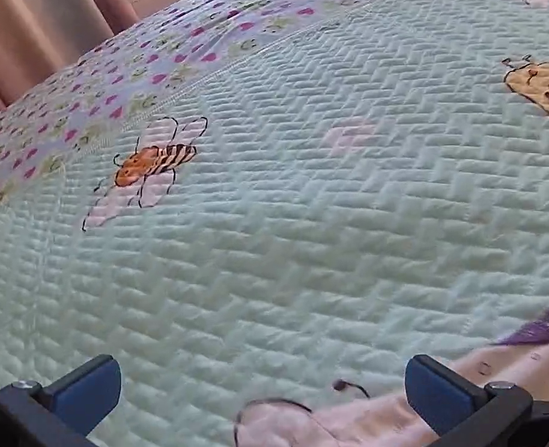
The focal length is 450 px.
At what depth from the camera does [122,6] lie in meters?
1.82

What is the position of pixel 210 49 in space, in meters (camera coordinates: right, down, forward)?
(-0.107, -0.298, 0.725)

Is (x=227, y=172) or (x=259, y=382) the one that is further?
(x=227, y=172)

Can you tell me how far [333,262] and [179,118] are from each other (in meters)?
0.35

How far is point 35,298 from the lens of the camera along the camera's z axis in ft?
1.24

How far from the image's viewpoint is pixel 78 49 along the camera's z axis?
5.970 feet

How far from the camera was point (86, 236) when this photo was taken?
423 millimetres

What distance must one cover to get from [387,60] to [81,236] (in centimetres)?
36.7

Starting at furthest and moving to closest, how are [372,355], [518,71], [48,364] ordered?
1. [518,71]
2. [48,364]
3. [372,355]

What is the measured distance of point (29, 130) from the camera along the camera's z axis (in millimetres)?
865

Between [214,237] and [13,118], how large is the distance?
1001 mm

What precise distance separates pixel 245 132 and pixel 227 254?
17.5cm

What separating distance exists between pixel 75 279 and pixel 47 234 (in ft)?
0.44

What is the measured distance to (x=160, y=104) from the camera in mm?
614

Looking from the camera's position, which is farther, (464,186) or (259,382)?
(464,186)

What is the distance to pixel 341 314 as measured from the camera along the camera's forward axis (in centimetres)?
25.2

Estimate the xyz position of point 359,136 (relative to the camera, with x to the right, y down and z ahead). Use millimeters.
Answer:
(71, -73, 369)

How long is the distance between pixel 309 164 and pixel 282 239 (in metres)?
0.09

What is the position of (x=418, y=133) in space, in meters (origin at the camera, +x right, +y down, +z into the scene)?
(0.114, -0.073, 0.342)

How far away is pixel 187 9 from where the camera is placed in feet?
3.46

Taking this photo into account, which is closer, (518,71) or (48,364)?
(48,364)

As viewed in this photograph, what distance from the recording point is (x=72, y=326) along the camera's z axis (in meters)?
0.33

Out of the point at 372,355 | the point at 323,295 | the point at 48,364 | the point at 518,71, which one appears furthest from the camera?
the point at 518,71
